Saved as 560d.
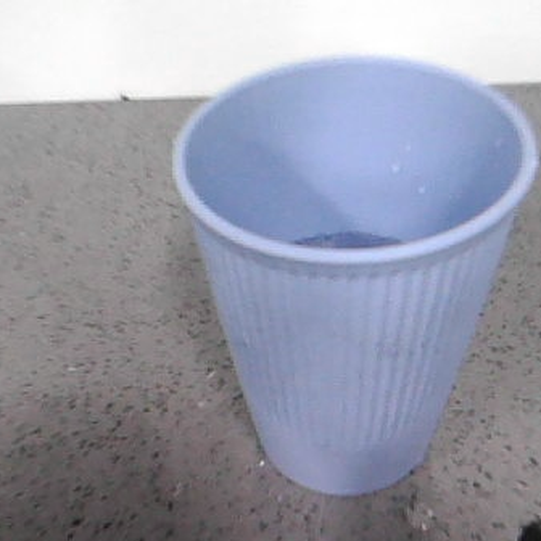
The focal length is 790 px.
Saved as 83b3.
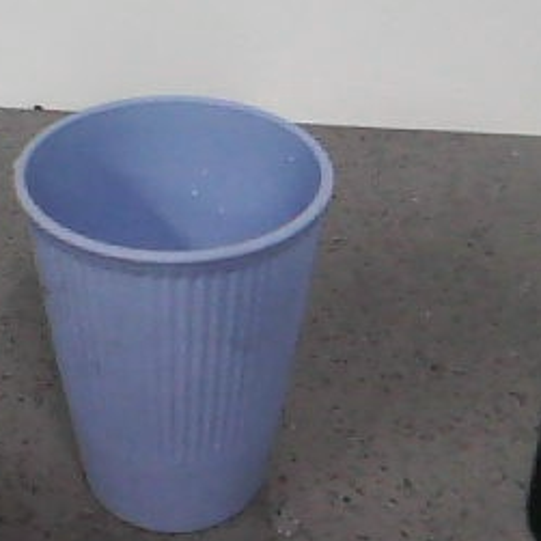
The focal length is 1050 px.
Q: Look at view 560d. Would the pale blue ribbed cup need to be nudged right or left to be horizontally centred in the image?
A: Left.
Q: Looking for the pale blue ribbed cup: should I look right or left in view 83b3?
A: Left.
